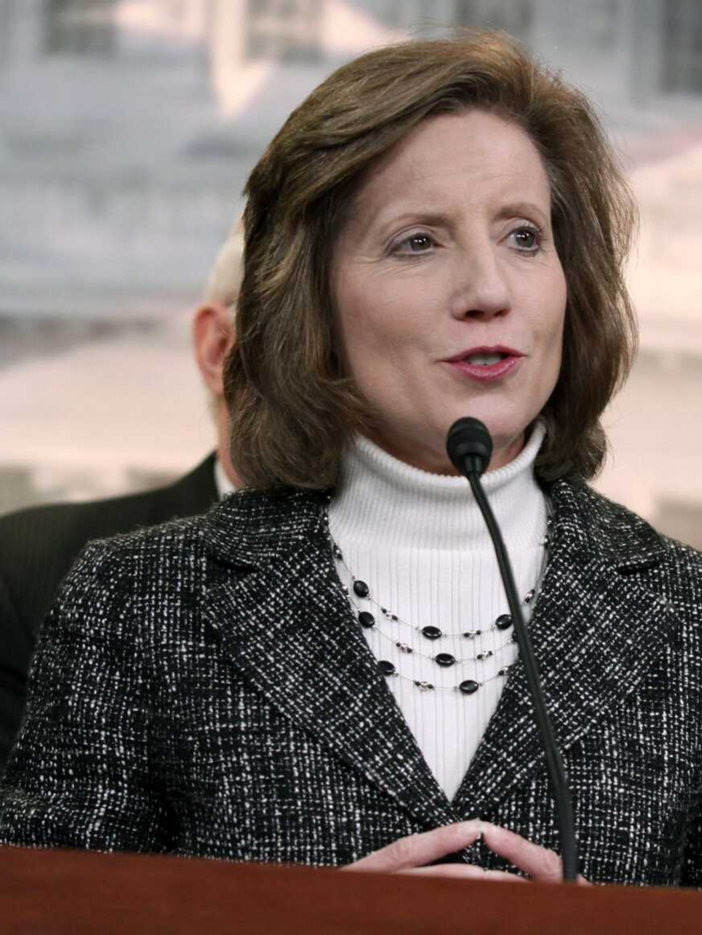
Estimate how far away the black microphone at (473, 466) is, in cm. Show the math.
Opposite edges: (464, 418), (567, 882)
Real size across the view ≈ 26.2 cm
Size in the image = √((567 - 464)² + (882 - 418)²) = 475 px
Focal length ≈ 5670 px
Depth = focal length × real size / size in the image = 5670 × 26.2 / 475 = 312.7 cm
